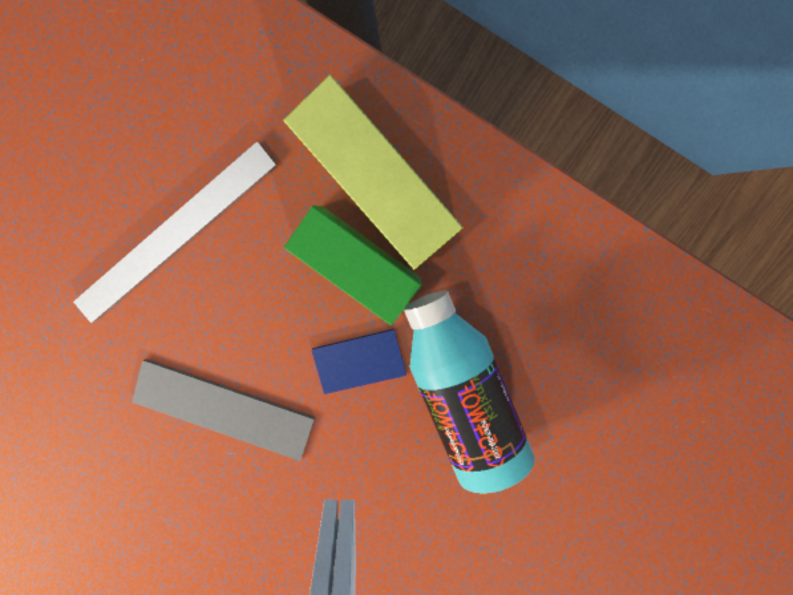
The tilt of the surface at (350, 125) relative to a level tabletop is 0 degrees.
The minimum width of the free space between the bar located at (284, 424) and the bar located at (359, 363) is 0.8 in.
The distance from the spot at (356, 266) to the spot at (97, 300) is 7.6 in.
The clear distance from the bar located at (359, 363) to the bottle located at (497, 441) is 0.5 in.
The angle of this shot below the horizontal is 79 degrees.
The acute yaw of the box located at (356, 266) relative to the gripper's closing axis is 37 degrees.
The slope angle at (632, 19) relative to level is 90 degrees.
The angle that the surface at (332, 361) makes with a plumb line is 90 degrees.
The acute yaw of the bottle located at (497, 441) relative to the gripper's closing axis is 68 degrees.
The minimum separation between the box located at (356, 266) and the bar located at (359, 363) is 0.4 in.
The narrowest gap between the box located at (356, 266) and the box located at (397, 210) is 0.2 in.
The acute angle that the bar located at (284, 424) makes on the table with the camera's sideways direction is 18 degrees.
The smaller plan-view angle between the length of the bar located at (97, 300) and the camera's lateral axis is 38 degrees.
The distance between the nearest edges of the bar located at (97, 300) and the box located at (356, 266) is 1.6 in.
